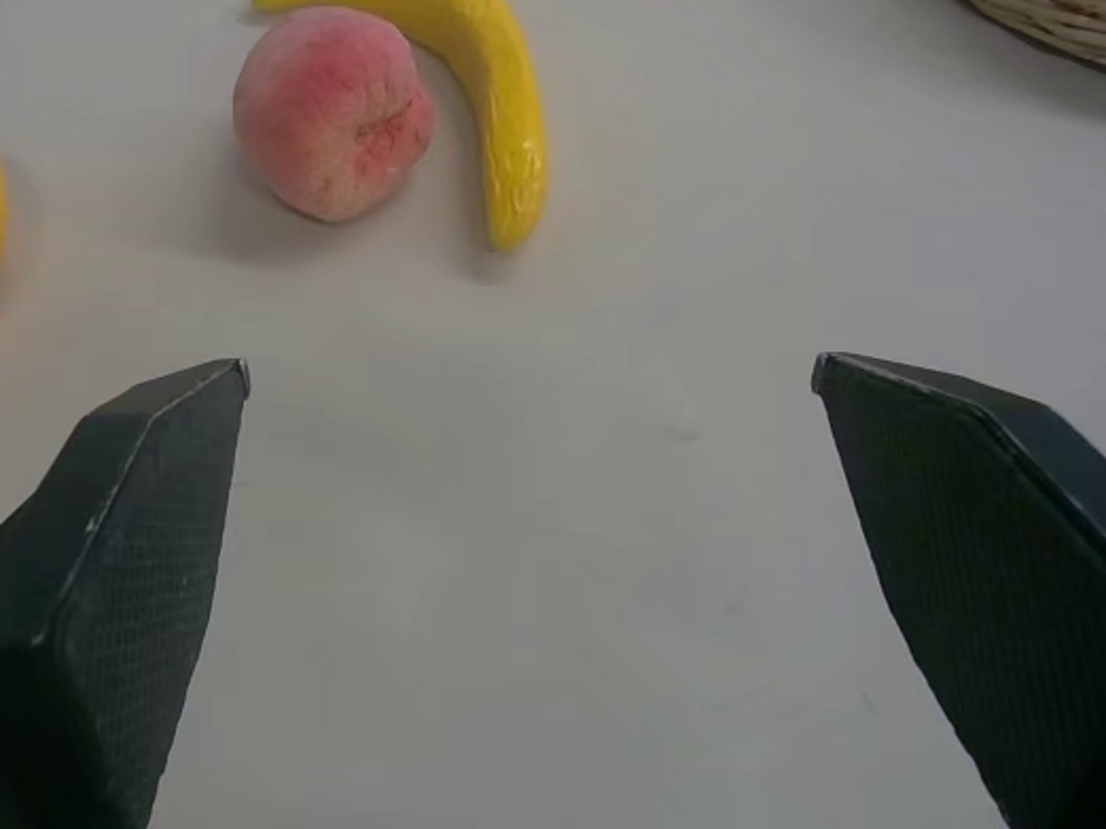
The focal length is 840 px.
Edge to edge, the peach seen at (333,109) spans 0.053 m.
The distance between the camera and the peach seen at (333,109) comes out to 0.218 m.
